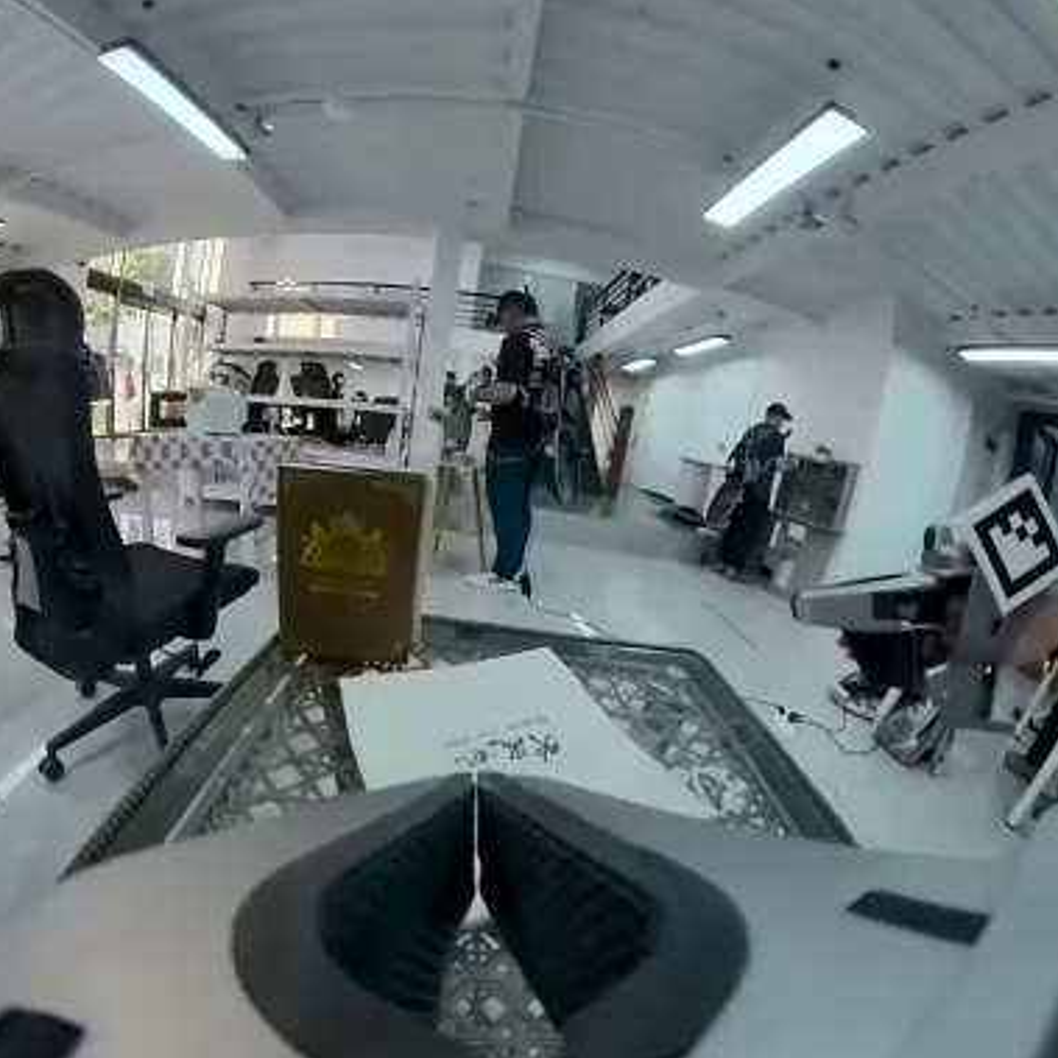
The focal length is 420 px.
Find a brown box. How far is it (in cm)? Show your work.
Location: (353, 565)
Opposite edges: (277, 565), (420, 565)
Size in the image = 420 − 277 = 143 px
Physical size ≈ 15.8 cm
Depth = focal length × physical size / size in the image = 420 × 15.8 / 143 = 46.4 cm
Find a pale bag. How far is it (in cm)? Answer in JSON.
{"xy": [506, 721], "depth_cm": 40.0}
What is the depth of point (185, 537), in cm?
79.5
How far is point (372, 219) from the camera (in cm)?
304.5
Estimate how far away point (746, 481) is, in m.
3.503
